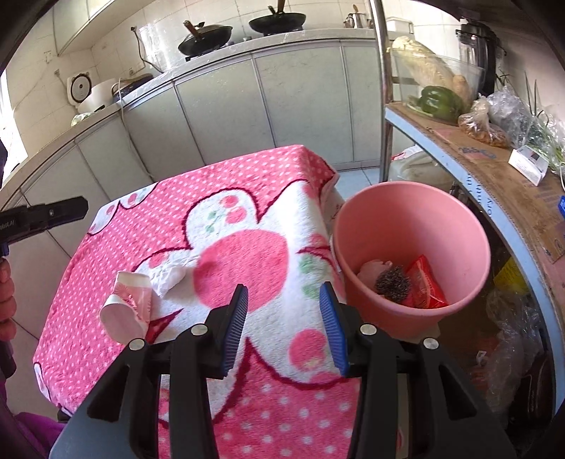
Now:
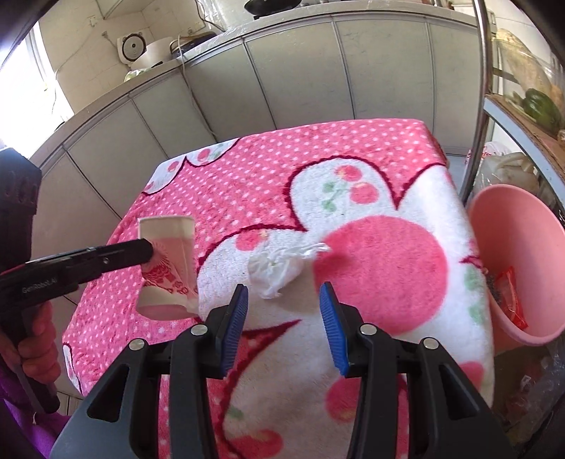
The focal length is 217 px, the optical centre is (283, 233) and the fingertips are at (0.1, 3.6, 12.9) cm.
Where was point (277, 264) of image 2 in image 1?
[165, 271]
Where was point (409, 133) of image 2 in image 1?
[285, 159]
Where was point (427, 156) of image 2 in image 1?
[291, 175]
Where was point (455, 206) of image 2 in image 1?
[303, 211]
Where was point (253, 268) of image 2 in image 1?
[153, 277]
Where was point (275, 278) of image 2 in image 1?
[163, 280]
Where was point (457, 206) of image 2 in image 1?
[305, 210]
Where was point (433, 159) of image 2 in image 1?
[296, 176]
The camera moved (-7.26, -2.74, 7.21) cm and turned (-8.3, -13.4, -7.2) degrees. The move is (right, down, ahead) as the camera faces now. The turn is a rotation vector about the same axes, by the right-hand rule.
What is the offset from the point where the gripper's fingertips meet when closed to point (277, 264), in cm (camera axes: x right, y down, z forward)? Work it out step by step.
Match in image 1: (165, 271)
Lens distortion: too large to triangulate
Depth by eye ≈ 16.1 cm
Right of the camera = (x - centre x) × depth / focal length = (277 - 283) × 16.1 / 217 = -0.4 cm
Down from the camera = (y - centre y) × depth / focal length = (264 - 233) × 16.1 / 217 = 2.3 cm
From the fingertips = (right, down, depth) - fingertips = (-0.4, 2.3, 16.1) - (0.1, 3.6, 12.9) = (-0.5, -1.3, 3.2) cm
Is that point where the fingertips would close? no
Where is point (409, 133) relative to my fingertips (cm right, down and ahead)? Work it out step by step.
Match in image 1: (285, 159)
Lens distortion: too large to triangulate
Depth by eye ≈ 23.4 cm
Right of the camera ≈ 16.9 cm
Down from the camera ≈ -13.5 cm
From the fingertips = (right, down, depth) - fingertips = (16.9, -13.5, 23.4) - (0.1, 3.6, 12.9) = (16.8, -17.1, 10.5) cm
Is that point where the fingertips would close? no
